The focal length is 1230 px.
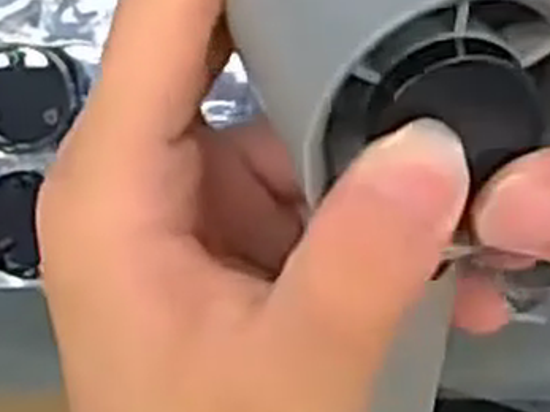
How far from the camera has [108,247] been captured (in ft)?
0.758

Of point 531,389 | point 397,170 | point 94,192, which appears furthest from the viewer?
point 531,389

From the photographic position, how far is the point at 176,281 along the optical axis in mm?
228

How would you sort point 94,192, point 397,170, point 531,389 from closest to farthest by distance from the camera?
1. point 397,170
2. point 94,192
3. point 531,389

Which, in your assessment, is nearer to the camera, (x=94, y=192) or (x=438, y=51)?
(x=438, y=51)

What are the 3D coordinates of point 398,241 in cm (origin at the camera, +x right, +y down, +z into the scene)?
(2.0, 0.6, 20.2)

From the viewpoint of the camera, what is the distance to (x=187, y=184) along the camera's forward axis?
0.232m

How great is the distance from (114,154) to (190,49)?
0.082 ft

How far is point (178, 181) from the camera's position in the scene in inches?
9.08

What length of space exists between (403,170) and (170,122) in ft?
0.169

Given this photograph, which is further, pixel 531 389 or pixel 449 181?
pixel 531 389

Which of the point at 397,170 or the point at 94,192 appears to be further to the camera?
the point at 94,192

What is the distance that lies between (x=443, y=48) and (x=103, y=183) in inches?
2.70

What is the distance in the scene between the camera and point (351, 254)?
200 mm

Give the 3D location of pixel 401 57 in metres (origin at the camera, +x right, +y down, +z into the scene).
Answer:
(0.021, -0.025, 0.205)

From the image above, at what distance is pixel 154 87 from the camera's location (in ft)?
0.755

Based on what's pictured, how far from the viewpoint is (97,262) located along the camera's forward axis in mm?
232

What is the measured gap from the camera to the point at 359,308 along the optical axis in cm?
20.3

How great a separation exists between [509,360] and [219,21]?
0.534ft

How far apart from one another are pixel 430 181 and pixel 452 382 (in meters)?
0.166

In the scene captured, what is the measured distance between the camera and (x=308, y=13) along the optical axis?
8.73 inches

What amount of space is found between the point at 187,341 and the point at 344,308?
39 mm

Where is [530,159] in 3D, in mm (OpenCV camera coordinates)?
(44, -8, 210)
